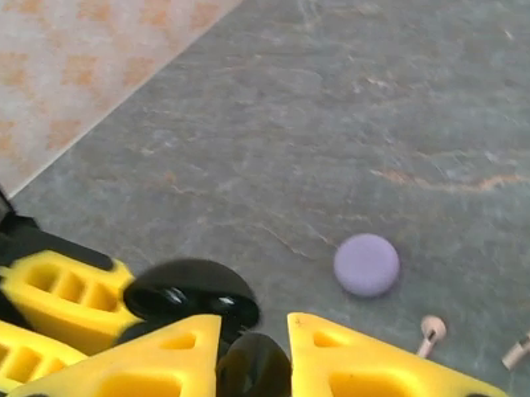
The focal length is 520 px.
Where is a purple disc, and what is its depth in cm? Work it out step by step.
Location: (366, 264)
Opposite edges: (334, 265), (399, 265)
Apparent size = 399 - 334 = 65 px
Physical size ≈ 4.8 cm
Depth = focal length · physical size / apparent size = 520 · 4.8 / 65 = 38.4 cm
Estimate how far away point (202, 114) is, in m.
0.61
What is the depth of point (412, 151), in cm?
47.0
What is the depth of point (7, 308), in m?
0.18
